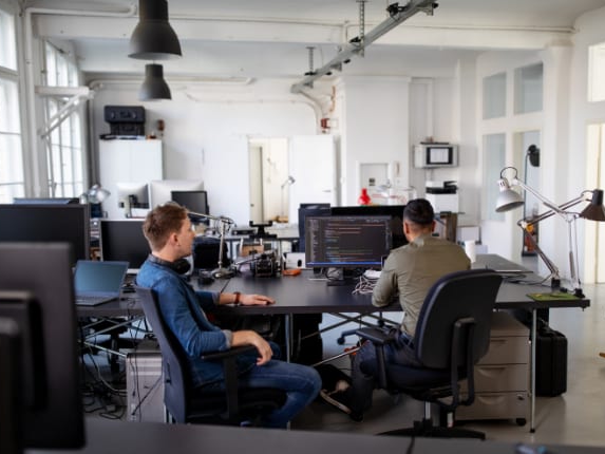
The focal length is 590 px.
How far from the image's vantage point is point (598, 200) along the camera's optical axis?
327cm

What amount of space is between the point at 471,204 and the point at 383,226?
241 inches

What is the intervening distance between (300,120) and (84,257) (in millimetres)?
7275

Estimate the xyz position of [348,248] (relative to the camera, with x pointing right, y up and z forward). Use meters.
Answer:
(0.30, -0.14, 3.80)

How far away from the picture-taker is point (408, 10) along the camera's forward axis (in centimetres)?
499

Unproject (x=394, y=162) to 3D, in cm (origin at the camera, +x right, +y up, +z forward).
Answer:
(147, 104, 940)

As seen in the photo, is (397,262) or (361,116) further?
(361,116)

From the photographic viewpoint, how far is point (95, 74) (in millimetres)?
9515

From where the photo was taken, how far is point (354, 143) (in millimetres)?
9352

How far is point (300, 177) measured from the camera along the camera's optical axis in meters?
9.81

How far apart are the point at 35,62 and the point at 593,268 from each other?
690cm

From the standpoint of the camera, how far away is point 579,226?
24.1 feet

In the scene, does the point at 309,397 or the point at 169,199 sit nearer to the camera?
the point at 309,397

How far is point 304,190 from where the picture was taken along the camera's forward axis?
9844 mm

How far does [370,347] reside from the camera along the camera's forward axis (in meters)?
2.99

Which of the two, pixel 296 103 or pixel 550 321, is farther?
pixel 296 103

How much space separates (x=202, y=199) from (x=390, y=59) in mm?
4322

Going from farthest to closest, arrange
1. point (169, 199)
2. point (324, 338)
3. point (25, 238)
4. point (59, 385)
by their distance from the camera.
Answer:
point (169, 199) → point (324, 338) → point (25, 238) → point (59, 385)

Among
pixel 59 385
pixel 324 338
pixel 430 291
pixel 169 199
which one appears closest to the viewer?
pixel 59 385

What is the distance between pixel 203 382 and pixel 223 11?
16.9 ft

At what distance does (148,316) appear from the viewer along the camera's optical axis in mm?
2320

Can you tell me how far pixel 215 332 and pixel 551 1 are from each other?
5.95 m

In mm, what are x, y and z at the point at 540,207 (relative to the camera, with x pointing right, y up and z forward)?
(3418, 281, 8462)
